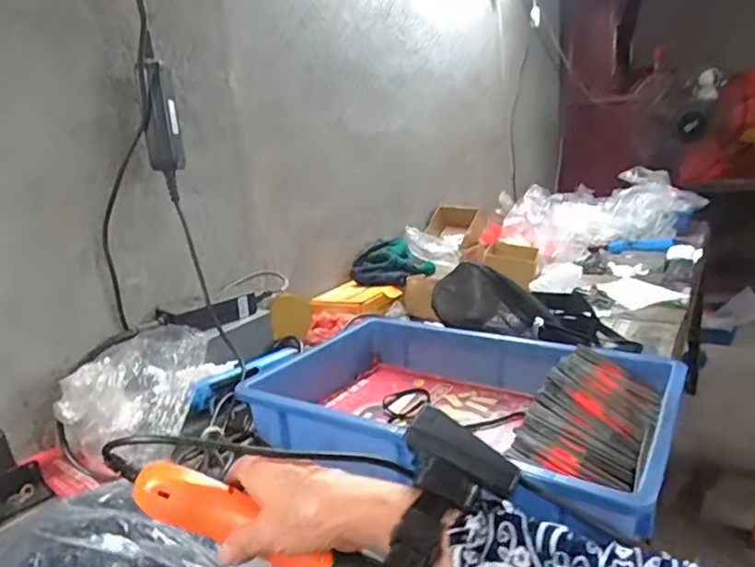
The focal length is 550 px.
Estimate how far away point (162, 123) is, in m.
0.66
